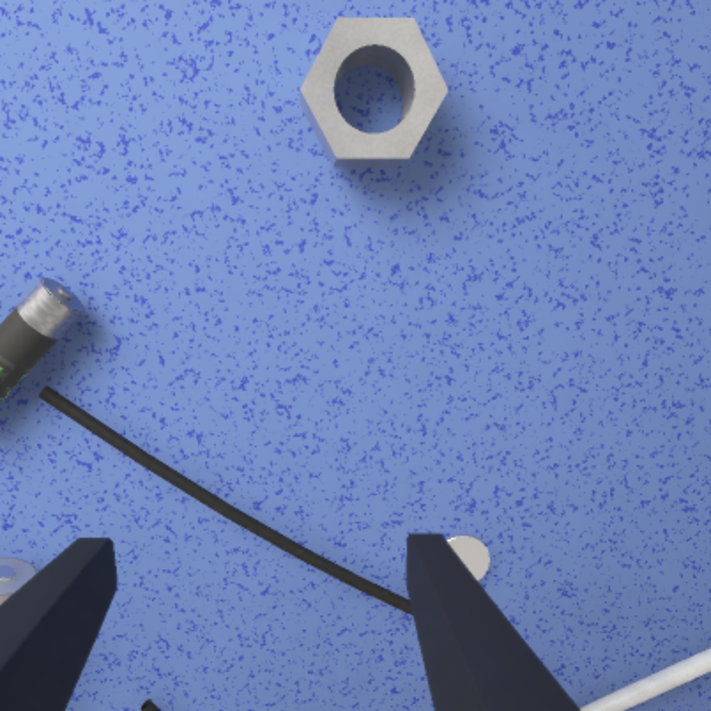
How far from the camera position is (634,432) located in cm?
19.1

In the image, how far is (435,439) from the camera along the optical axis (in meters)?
0.185

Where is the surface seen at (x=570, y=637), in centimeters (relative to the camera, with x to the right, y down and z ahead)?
(7.5, 9.9, 20.3)

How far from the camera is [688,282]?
18.3 cm

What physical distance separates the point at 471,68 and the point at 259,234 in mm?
74

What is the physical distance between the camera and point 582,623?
0.665ft

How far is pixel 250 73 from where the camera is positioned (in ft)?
0.524

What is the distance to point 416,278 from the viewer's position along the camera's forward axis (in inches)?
6.88

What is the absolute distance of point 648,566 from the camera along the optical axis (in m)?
0.201

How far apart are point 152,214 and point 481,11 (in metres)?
0.105

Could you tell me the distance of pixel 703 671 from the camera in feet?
0.668

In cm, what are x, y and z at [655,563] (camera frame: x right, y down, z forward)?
(10.1, 7.1, 20.1)
